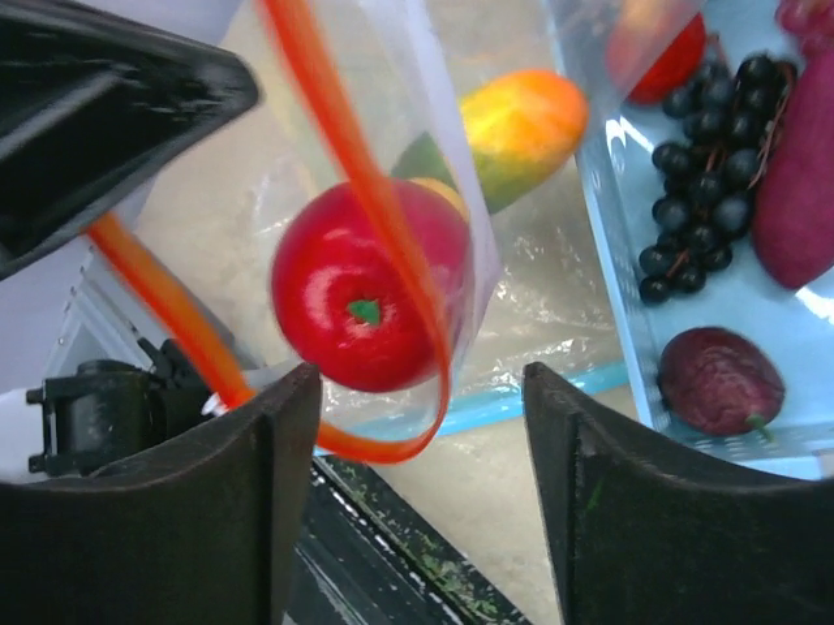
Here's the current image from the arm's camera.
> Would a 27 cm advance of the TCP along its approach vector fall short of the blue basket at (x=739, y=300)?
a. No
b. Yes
a.
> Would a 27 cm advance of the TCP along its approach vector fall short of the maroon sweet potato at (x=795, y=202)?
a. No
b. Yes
a.
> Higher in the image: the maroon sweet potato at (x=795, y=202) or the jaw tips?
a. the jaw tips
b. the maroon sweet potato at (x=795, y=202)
b.
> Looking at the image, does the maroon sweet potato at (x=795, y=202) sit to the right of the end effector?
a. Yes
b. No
a.
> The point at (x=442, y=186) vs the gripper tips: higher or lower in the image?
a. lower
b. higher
b.
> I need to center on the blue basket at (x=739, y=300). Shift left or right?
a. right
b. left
a.
